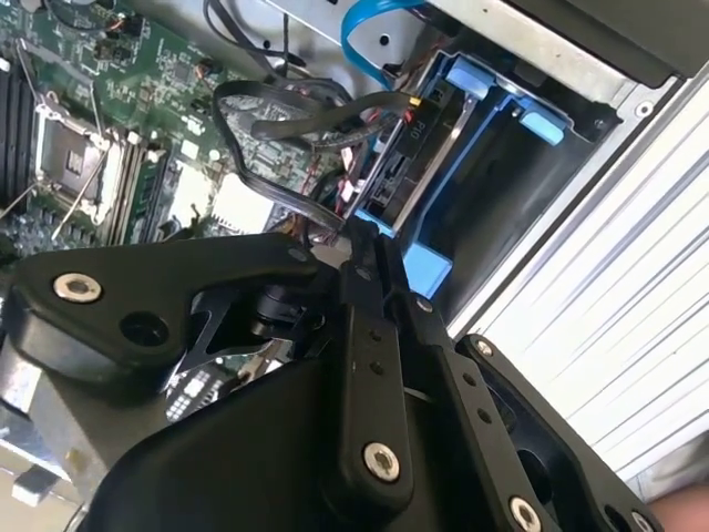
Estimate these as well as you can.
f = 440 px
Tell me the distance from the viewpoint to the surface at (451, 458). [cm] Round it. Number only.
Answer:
8
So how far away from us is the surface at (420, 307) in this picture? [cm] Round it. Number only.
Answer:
13
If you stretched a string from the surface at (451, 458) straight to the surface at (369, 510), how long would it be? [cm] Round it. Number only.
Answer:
2
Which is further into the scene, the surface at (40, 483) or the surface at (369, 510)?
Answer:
surface at (40, 483)
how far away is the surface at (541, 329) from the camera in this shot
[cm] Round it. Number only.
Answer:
38
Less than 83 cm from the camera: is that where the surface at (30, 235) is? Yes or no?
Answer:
Yes
